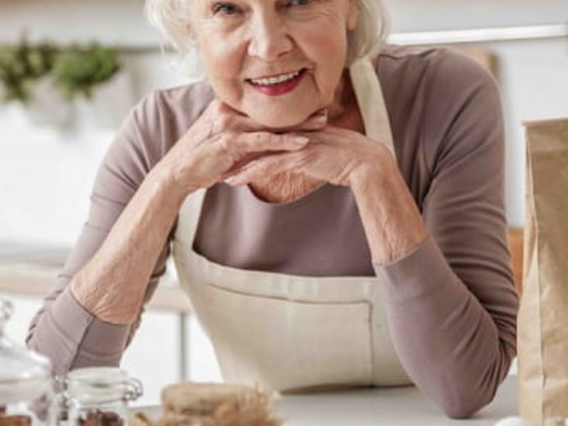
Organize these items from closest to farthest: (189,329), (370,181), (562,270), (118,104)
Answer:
(562,270) → (370,181) → (189,329) → (118,104)

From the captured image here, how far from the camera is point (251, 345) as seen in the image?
1883mm

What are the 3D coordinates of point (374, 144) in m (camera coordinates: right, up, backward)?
(0.11, 0.08, -1.73)

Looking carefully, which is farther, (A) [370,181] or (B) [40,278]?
(B) [40,278]

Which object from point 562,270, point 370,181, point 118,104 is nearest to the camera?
point 562,270

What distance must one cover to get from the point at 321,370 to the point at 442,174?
30 cm

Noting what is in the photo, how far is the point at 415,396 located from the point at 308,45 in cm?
46

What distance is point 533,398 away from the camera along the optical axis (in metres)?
1.40

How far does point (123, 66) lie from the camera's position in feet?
12.7

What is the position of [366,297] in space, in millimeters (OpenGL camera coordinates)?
(108, -111, -1851)

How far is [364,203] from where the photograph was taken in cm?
168

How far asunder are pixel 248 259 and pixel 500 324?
37cm

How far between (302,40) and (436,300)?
38cm

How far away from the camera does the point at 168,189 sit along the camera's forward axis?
1797 millimetres

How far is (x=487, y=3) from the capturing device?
3313 mm

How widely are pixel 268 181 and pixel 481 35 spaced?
1458mm

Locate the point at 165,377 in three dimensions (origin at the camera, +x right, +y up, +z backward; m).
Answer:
(-0.27, -0.37, -3.18)

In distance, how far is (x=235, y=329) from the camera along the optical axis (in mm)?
1893

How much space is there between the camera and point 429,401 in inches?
66.1

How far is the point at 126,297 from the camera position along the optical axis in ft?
5.77

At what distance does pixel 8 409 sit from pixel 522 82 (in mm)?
2409

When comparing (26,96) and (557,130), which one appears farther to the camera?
(26,96)

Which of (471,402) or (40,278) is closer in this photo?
(471,402)
